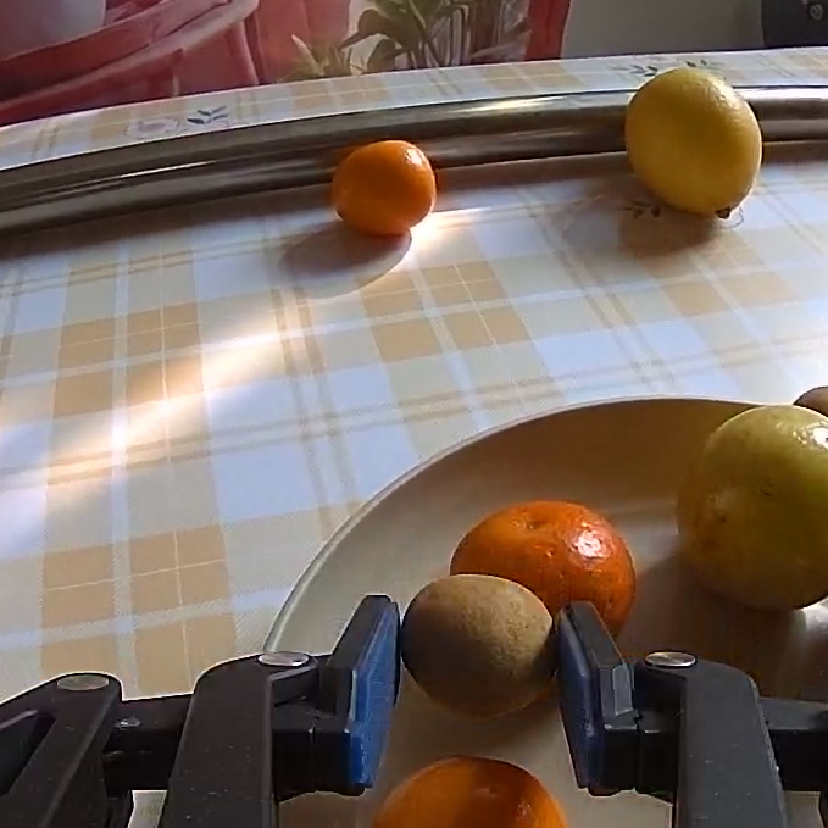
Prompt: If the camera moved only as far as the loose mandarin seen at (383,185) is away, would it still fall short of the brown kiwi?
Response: No

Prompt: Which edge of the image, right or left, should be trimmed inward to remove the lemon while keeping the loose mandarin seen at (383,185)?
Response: Right

